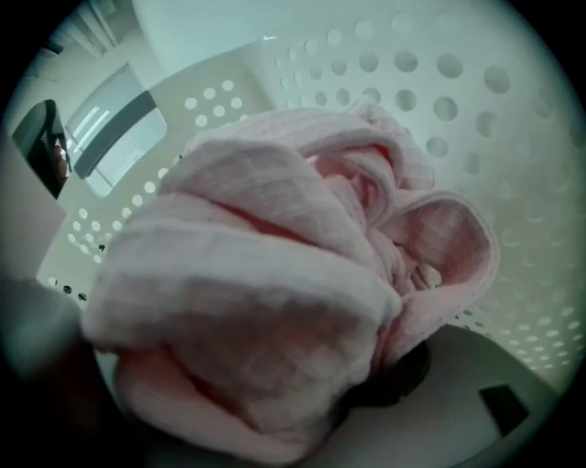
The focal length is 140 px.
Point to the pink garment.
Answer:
[274,273]

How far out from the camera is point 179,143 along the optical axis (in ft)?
4.11
